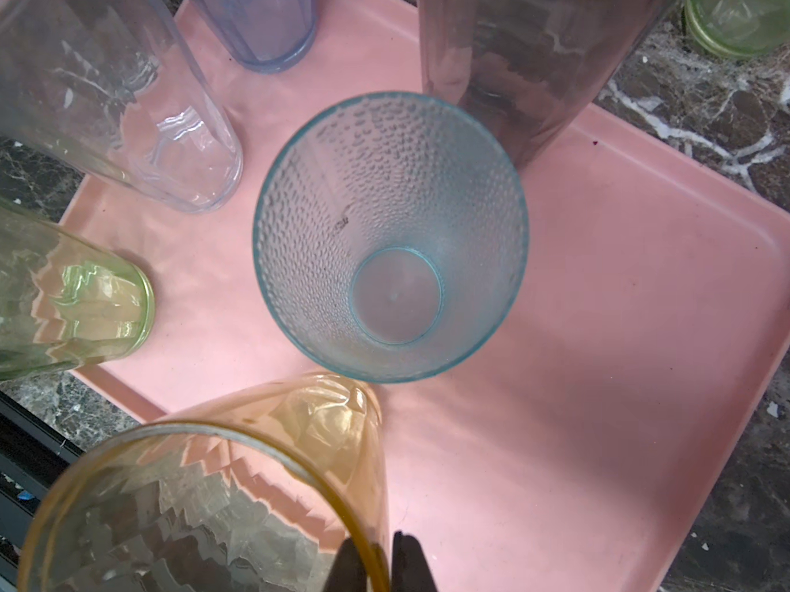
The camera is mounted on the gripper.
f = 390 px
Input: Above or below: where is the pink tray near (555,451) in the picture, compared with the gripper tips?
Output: In the picture, the pink tray near (555,451) is above the gripper tips.
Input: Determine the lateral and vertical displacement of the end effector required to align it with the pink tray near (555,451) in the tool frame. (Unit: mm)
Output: In the gripper frame, pointing the fingers straight at the pink tray near (555,451) calls for a shift of 102 mm to the right and 64 mm down.
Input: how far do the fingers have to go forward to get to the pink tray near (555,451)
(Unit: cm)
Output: The pink tray near (555,451) is 10.3 cm ahead.
